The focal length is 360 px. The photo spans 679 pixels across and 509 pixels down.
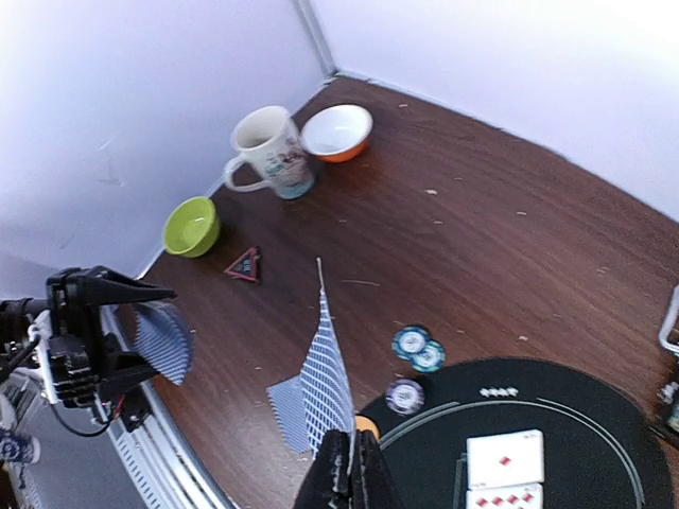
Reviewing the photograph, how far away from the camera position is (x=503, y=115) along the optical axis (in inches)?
21.14

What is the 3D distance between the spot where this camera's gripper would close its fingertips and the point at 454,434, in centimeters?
33.8

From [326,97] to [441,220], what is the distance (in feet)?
1.299

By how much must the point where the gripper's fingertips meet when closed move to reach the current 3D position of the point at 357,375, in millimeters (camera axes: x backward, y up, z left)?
(-343, -101, -14)

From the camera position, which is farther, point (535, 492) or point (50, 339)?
point (535, 492)

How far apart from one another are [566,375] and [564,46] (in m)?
0.412

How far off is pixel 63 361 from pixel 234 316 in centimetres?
37.8

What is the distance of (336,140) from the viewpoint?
2.004ft

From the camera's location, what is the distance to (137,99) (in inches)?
20.47

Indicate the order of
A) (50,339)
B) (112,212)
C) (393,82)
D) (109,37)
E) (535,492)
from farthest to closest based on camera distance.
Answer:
1. (393,82)
2. (112,212)
3. (109,37)
4. (535,492)
5. (50,339)

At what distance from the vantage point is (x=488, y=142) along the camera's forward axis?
1.781 feet

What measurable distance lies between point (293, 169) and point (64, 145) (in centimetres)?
40.8

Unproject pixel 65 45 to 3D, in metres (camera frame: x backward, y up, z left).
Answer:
(-0.375, 0.319, 0.431)

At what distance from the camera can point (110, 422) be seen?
496 millimetres

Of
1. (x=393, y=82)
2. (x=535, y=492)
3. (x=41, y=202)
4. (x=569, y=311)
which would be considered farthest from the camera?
(x=393, y=82)

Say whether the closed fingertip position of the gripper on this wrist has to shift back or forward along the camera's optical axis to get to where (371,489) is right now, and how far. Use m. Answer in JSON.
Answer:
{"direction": "back", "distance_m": 0.030}

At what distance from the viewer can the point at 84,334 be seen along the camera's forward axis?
8.48 inches

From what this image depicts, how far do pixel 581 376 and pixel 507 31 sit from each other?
1.509 ft

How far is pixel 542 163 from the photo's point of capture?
1.627ft

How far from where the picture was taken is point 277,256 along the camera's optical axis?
557 mm

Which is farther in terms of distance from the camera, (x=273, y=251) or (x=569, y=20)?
(x=273, y=251)

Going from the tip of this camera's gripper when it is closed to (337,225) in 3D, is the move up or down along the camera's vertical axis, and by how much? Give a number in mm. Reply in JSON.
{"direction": "up", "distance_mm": 95}

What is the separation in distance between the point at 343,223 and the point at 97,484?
64.3 cm

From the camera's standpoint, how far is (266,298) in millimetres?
525

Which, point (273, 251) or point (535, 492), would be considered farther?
point (273, 251)

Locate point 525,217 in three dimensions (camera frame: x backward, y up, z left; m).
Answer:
(-0.465, 0.048, -0.256)

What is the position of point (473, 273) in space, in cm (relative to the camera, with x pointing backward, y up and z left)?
(-45.2, -2.8, -16.9)
